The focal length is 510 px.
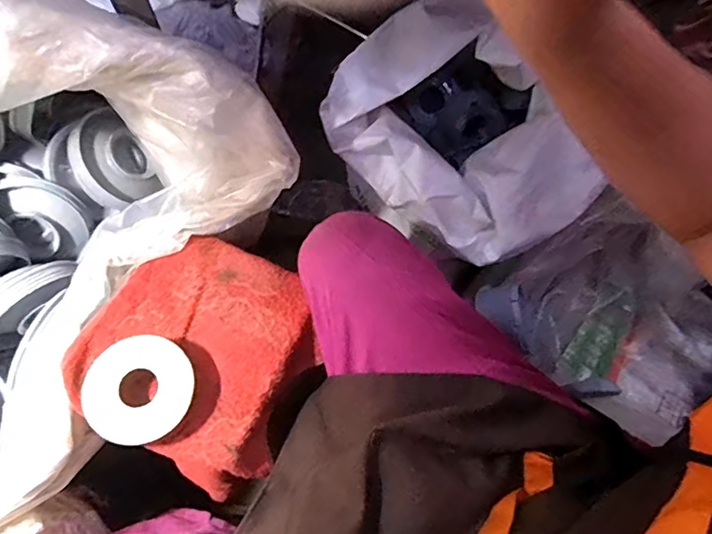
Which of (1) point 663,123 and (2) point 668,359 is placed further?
(2) point 668,359

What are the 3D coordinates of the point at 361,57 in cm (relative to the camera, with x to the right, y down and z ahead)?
(0.6, -24.4, 59.4)

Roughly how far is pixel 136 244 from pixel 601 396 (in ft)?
1.77

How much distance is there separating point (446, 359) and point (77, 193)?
53.1 centimetres

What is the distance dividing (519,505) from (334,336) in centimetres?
21.4

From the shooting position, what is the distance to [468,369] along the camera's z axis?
1.531ft

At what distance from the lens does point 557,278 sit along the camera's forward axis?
0.69 metres

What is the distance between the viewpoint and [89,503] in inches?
23.62

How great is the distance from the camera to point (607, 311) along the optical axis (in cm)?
69.5

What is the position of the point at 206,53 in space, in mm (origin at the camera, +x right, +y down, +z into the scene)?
(-136, -194, 462)

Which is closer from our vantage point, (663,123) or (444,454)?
(663,123)

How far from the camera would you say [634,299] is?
0.68 meters

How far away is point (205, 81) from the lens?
18.26 inches

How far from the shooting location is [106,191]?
0.64m

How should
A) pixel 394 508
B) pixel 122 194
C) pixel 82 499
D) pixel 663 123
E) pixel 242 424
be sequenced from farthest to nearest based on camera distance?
1. pixel 122 194
2. pixel 82 499
3. pixel 242 424
4. pixel 394 508
5. pixel 663 123

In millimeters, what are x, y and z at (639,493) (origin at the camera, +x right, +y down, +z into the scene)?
(176, 141, 318)

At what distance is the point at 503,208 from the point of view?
0.62m

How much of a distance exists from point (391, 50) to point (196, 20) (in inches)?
8.45

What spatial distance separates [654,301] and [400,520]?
46.3 cm

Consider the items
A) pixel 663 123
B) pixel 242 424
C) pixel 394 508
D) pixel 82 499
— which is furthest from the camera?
pixel 82 499

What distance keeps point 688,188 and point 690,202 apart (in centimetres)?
1.0

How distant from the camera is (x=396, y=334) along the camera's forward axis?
1.572 feet

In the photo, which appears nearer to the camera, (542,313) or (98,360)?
(98,360)
